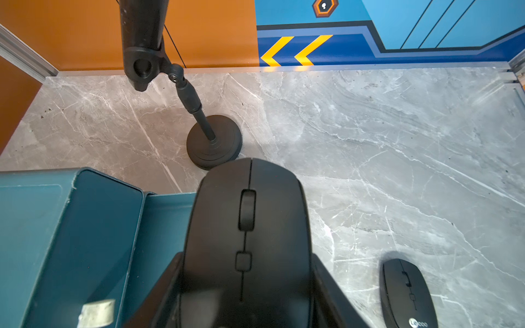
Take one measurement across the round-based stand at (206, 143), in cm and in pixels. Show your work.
Actual span: about 11.1 cm
Opposite edges: (187, 151), (239, 130)
Apparent span = sqrt((239 - 187)^2 + (151 - 130)^2) = 56 px
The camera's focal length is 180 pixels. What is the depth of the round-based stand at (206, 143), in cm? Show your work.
Distance from the camera = focal length * actual span / apparent span = 180 * 11.1 / 56 = 35.7 cm
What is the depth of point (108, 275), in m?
0.150
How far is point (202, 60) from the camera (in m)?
0.477
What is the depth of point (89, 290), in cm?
13.4
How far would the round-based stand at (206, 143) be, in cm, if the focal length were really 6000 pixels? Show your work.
Distance from the camera = focal length * actual span / apparent span = 6000 * 11.1 / 56 = 1189.3 cm
